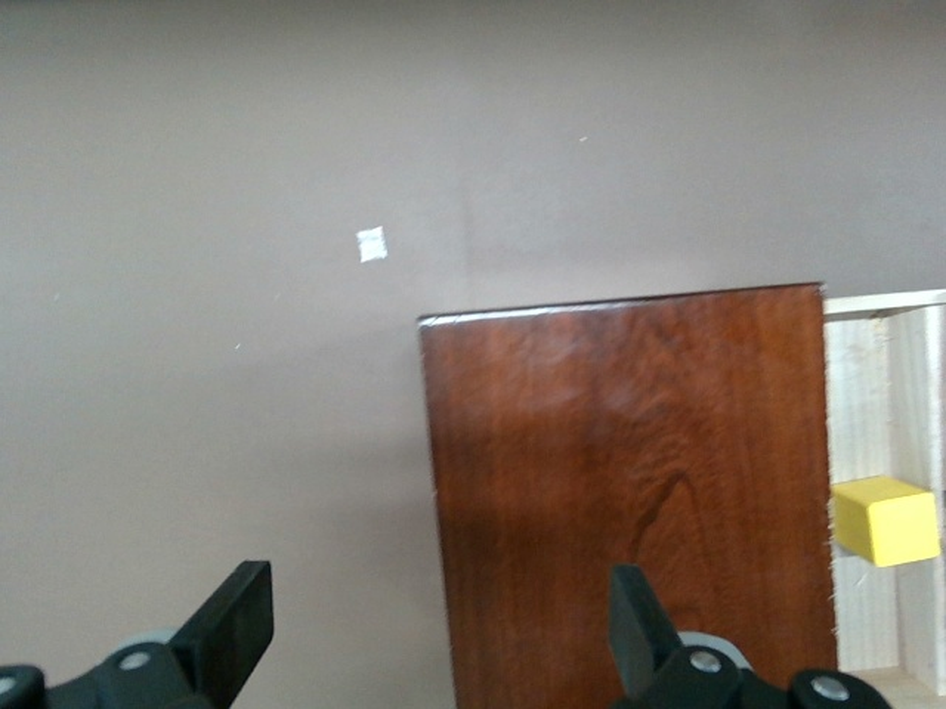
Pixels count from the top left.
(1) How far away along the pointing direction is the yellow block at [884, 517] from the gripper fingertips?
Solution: 24.0cm
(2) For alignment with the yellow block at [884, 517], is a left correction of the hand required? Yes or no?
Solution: no
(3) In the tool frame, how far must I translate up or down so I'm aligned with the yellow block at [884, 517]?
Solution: 7.2cm down
